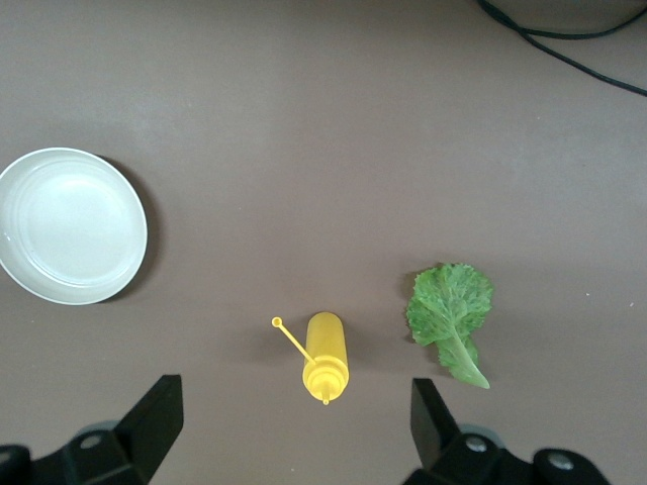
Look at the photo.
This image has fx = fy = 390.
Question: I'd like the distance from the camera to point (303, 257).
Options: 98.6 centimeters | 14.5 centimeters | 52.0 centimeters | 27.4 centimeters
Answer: 52.0 centimeters

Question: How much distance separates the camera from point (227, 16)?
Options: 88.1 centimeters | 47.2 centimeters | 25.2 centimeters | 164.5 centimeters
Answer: 47.2 centimeters

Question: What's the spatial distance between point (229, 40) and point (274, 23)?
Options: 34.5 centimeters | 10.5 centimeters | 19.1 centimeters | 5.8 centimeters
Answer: 5.8 centimeters

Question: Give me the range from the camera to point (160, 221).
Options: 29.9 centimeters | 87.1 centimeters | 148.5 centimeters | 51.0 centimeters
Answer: 51.0 centimeters

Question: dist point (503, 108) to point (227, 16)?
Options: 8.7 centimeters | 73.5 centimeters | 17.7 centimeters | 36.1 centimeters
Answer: 36.1 centimeters

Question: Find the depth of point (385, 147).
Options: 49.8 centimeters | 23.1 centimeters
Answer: 49.8 centimeters

